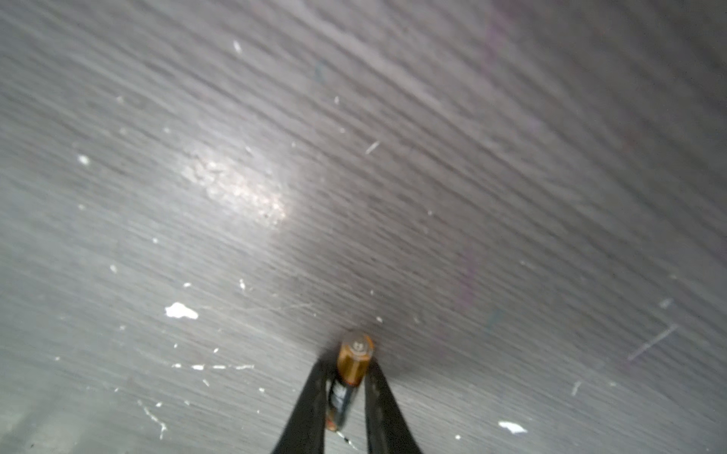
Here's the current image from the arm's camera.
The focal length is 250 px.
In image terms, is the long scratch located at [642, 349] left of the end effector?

no

